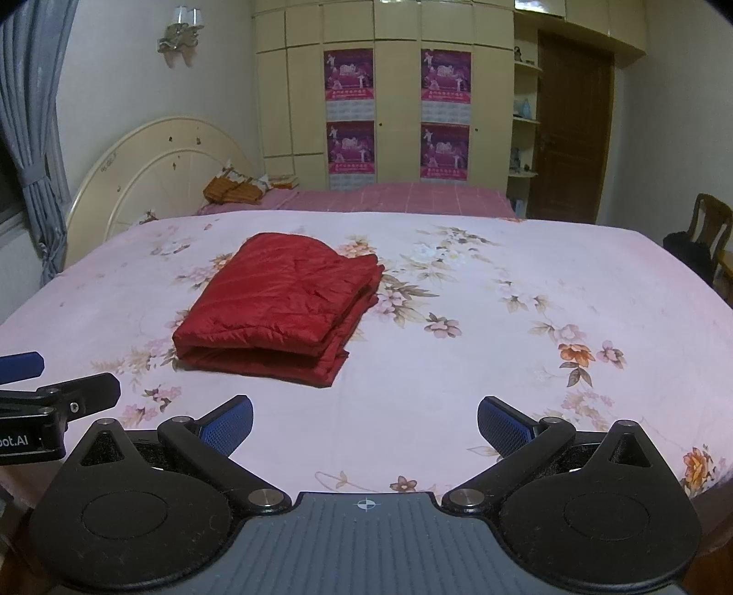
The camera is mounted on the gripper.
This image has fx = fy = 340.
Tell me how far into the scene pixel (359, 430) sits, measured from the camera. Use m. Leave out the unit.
0.332
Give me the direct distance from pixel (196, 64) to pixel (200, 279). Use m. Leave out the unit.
1.864
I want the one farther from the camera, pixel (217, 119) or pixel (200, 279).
pixel (217, 119)
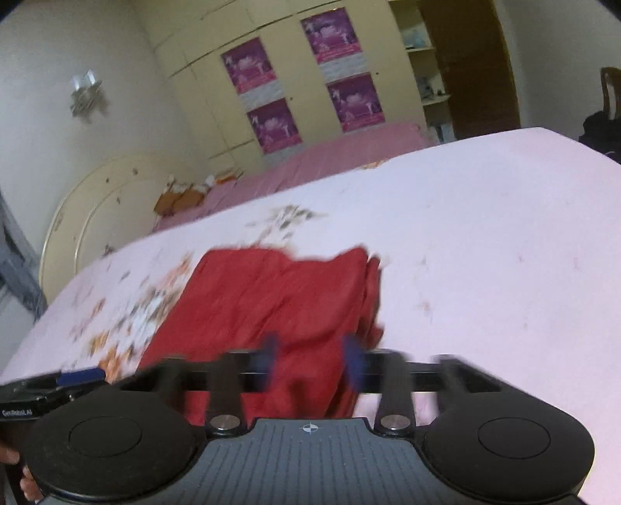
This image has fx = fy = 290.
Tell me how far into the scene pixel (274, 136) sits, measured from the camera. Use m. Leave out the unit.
2.348
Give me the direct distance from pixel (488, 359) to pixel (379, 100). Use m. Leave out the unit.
2.358
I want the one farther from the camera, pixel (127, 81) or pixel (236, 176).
pixel (236, 176)
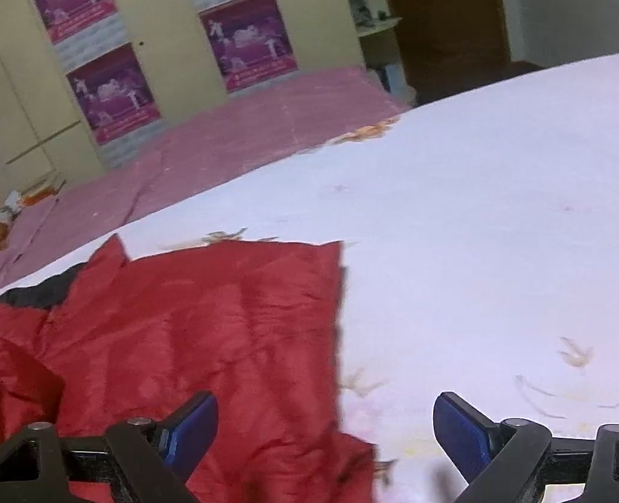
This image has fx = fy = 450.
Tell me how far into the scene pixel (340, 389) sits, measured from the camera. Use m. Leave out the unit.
0.243
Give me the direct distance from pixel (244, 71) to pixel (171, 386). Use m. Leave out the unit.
2.141
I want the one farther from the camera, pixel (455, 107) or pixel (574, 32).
pixel (574, 32)
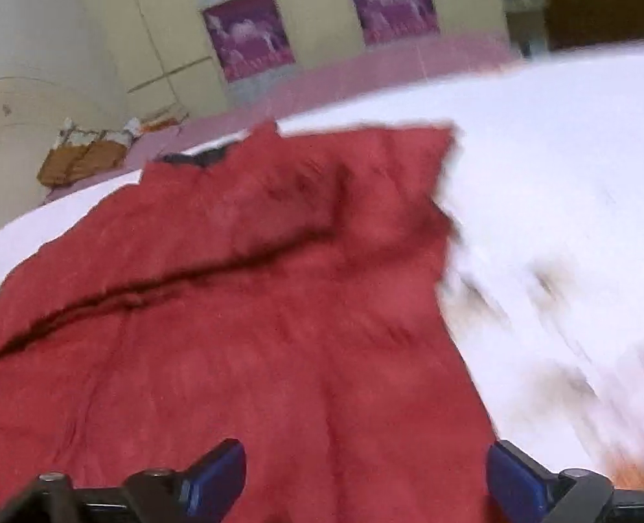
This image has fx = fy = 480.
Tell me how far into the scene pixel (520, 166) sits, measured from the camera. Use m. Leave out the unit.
0.394
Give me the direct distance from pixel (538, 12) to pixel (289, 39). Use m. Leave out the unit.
1.409
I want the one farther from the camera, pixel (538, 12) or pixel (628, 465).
pixel (538, 12)
